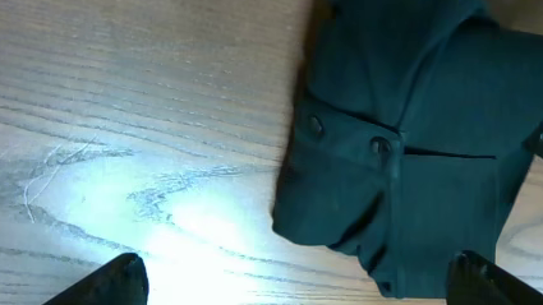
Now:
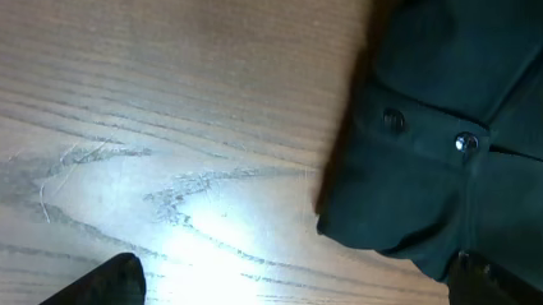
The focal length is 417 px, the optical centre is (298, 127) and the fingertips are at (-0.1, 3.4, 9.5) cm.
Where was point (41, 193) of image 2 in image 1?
[25, 194]
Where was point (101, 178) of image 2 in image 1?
[84, 178]
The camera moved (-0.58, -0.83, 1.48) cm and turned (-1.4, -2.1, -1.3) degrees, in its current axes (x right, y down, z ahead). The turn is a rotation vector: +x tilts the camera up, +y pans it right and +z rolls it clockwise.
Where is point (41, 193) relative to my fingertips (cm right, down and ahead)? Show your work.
Match in image 1: (25, 194)
Lens distortion: small
Without the rotation = (25, 194) rotated by (1.4, 2.1, 1.3) degrees = (46, 176)
Shift in y = 176 - 193 = -17 px
Pixels from centre = 176 - 127 = 49 px
Depth = (focal length · move down - pixels from centre · move ahead) / shift = (417 · (-0.83) - 49 · 1.48) / (-17) = (-346.11 - 72.52) / (-17) = -418.63 / (-17) = 24.6 cm
Right of the camera ≈ -15.4 cm
Down from the camera ≈ 3.9 cm
Offset = (right, down, depth) - fingertips = (-15.4, 3.9, 24.6) - (-0.1, 3.4, 9.5) = (-15.3, 0.5, 15.1) cm
Between the fingers? no
